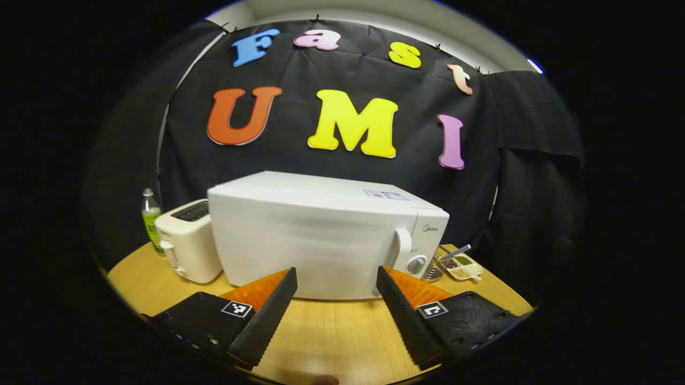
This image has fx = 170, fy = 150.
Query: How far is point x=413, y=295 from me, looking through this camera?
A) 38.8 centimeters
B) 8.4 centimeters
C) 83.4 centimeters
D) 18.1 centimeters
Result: B
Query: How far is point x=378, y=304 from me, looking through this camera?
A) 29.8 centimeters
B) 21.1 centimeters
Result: A
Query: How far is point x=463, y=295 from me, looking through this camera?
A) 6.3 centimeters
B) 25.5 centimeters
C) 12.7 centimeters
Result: A
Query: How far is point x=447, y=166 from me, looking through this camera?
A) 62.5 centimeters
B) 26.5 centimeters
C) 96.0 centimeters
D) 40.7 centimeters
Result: A
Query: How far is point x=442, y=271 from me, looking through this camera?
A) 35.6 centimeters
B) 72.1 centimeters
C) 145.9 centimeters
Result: A
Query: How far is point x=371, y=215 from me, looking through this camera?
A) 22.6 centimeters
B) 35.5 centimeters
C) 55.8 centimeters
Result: A
